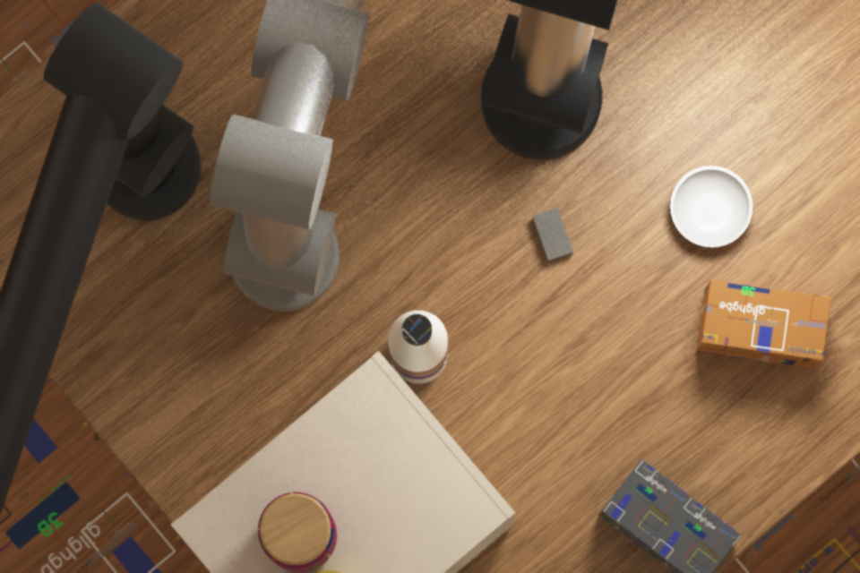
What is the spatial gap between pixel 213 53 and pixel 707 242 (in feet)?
1.843

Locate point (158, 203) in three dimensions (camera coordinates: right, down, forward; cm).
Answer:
(-28.5, -8.7, 337.9)

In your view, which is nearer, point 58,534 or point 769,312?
point 769,312

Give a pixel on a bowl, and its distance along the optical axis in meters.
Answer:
(711, 206), 3.407 meters

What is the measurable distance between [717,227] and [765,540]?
76.6 centimetres

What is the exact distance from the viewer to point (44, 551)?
13.321ft

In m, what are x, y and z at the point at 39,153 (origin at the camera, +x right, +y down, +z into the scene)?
(-0.414, -0.141, 3.422)

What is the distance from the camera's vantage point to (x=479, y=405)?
11.103 ft

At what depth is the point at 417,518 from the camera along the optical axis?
10.250 ft

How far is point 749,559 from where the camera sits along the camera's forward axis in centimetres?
405.5

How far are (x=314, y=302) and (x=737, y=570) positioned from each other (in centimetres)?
89.9

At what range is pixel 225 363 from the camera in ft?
11.127

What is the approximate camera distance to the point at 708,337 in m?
3.315

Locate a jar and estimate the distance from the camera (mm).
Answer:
(297, 532), 3008 mm

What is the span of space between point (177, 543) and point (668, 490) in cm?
95.5

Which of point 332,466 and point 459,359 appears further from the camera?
point 459,359

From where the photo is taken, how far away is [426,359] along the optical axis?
323.4cm

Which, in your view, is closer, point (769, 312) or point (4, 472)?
point (4, 472)

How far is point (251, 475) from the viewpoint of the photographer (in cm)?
313.0
